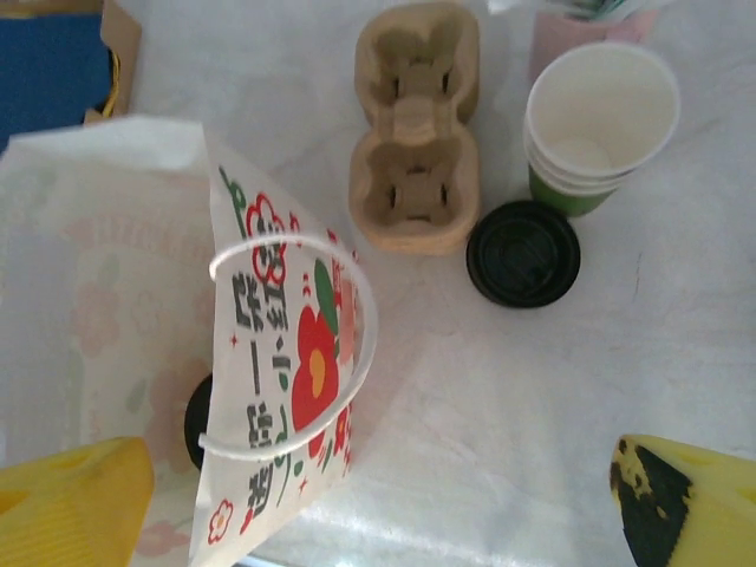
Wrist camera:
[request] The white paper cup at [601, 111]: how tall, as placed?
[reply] As it sits, the white paper cup at [601, 111] is 14.6 centimeters tall.
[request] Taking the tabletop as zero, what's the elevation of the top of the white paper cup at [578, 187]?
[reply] Measured up from the tabletop, the highest point of the white paper cup at [578, 187] is at 12.6 centimeters.
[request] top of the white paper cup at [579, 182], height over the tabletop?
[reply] Measured up from the tabletop, the highest point of the white paper cup at [579, 182] is at 13.2 centimeters.
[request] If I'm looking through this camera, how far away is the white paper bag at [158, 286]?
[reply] From the lens, the white paper bag at [158, 286] is about 35.1 centimeters away.
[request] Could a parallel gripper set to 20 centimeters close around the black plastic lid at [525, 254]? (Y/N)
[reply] Y.
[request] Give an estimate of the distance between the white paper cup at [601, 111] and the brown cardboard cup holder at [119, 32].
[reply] From the white paper cup at [601, 111] to the brown cardboard cup holder at [119, 32] it is 53.9 centimeters.
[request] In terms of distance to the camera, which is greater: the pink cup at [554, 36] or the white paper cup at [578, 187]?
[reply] Ranking the pink cup at [554, 36] and the white paper cup at [578, 187] by depth, the farther comes out as the pink cup.
